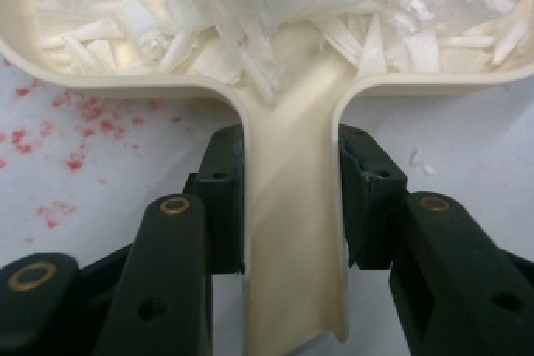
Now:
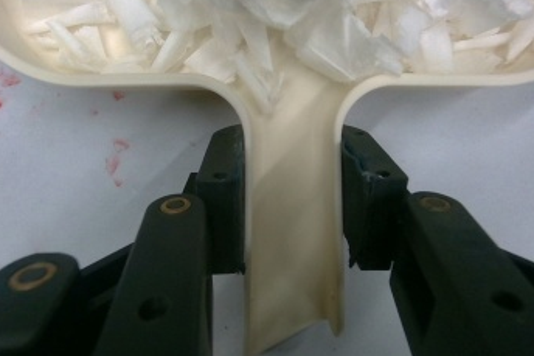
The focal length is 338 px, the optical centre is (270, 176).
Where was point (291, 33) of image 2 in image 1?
moved
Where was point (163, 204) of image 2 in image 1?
on the gripper
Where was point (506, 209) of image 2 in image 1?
hidden
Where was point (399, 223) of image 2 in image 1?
on the gripper
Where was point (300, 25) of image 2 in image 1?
moved
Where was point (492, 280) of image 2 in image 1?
on the gripper
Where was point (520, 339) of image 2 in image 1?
on the gripper
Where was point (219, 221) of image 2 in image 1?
on the gripper
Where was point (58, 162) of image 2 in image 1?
out of view
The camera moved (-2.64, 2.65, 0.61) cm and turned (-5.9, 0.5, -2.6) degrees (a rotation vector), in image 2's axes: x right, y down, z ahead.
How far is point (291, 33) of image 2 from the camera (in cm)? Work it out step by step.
Same point in image 1: it moved, so can't triangulate
Depth ≈ 9.1 cm
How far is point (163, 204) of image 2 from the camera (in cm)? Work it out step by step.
Same point in image 1: it moves with the camera, so can't triangulate
Depth ≈ 6.2 cm
